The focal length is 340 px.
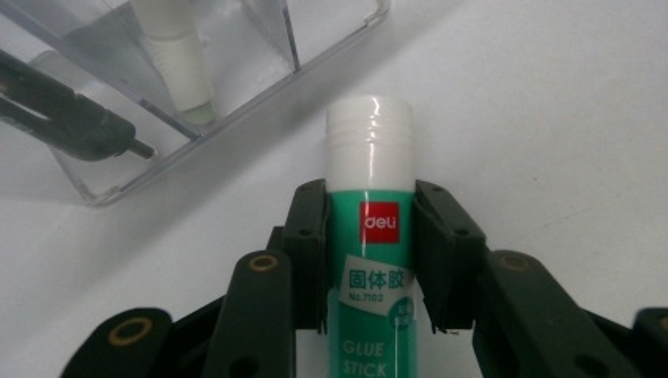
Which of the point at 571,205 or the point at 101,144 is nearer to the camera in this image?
the point at 101,144

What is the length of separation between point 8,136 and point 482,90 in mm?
164

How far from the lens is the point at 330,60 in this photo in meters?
0.12

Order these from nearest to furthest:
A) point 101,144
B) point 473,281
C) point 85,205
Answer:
point 473,281 → point 101,144 → point 85,205

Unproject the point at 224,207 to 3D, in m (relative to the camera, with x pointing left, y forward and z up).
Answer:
(0.036, 0.113, -0.006)

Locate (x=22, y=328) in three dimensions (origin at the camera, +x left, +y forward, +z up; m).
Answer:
(0.099, 0.108, -0.044)

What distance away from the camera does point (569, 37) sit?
0.12 m

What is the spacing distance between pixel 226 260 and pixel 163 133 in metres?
0.05

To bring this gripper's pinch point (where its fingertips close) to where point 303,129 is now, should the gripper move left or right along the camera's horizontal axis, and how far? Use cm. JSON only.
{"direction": "left", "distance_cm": 2.0}

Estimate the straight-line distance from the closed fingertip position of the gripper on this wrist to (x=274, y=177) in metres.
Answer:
0.03

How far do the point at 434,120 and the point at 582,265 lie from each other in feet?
0.22

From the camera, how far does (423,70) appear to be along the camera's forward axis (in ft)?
0.39

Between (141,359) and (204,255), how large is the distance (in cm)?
6.4

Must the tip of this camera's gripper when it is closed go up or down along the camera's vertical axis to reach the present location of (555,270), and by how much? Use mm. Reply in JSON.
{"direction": "down", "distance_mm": 19}

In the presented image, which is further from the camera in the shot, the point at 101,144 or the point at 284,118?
the point at 284,118

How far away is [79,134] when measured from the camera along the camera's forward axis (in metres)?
0.09

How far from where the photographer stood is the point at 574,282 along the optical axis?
11.0cm

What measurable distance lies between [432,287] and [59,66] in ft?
0.47

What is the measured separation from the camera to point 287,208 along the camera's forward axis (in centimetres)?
11.3

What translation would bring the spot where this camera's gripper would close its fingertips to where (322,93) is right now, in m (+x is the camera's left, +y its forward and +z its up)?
(0.014, 0.005, 0.041)

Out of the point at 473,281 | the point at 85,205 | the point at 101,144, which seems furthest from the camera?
the point at 85,205

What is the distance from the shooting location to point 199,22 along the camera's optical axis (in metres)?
0.12

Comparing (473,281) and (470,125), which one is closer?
(473,281)

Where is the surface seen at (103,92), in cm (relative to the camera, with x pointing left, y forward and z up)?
(8.1, 11.8, 3.4)

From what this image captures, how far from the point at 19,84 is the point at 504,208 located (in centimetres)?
13.6

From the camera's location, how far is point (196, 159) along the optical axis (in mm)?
115

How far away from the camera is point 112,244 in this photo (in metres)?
0.11
